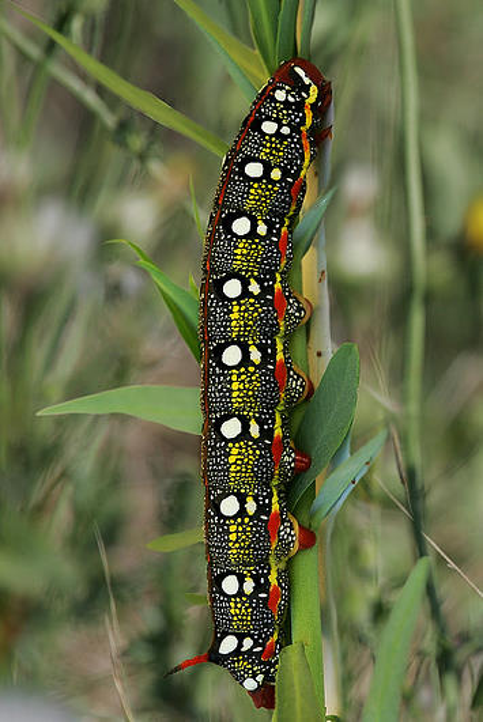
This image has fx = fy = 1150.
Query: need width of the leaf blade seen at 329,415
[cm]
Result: 0.5 centimeters
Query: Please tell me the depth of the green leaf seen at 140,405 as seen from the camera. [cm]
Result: 13.7 centimeters
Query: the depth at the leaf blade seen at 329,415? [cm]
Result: 12.7 centimeters
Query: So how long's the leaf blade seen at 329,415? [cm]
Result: 1.9 centimeters
